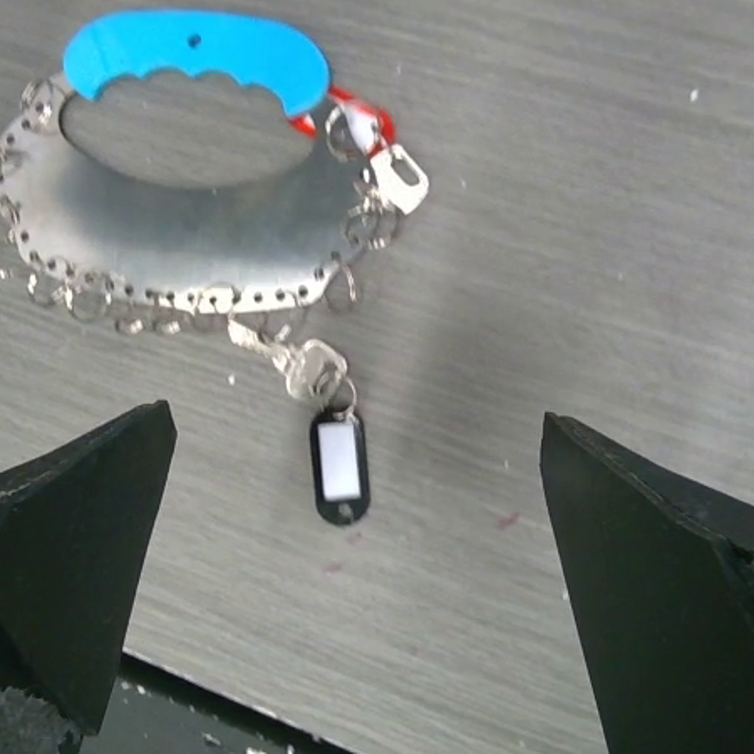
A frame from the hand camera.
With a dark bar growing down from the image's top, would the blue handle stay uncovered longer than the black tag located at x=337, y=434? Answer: no
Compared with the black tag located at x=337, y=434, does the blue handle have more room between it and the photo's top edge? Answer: no
